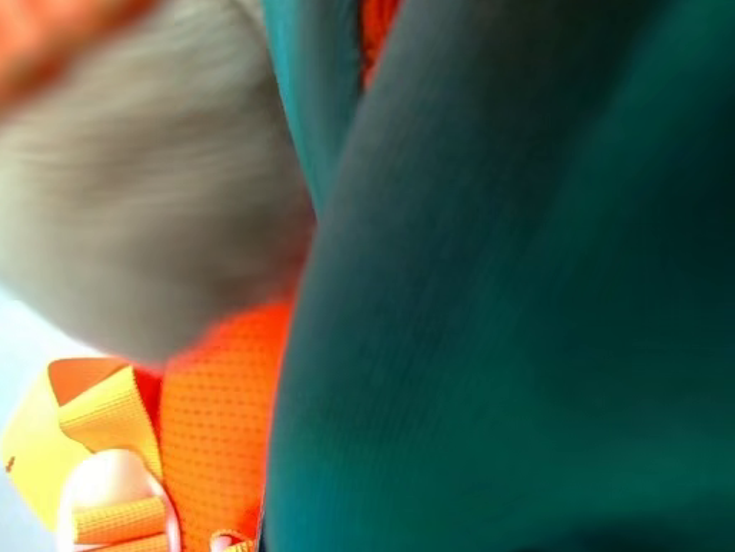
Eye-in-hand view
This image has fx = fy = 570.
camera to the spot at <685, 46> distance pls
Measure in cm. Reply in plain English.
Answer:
In camera coordinates, the spot at <685, 46> has a depth of 4.5 cm.
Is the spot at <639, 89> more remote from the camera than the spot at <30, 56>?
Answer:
No
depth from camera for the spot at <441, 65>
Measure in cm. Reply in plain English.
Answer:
The spot at <441, 65> appears at a camera distance of 4.8 cm.
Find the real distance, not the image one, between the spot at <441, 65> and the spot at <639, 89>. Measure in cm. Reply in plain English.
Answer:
The spot at <639, 89> lies at a distance from the spot at <441, 65> of about 1.6 cm.
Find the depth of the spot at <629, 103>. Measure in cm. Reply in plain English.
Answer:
From where the picture was taken, the spot at <629, 103> is about 4.6 cm away.
